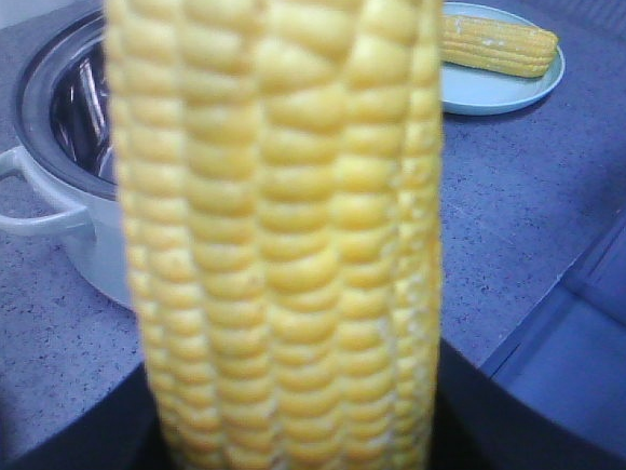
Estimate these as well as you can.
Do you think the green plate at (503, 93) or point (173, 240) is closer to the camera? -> point (173, 240)
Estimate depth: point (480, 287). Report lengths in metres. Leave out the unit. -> 0.394
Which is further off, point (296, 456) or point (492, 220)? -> point (492, 220)
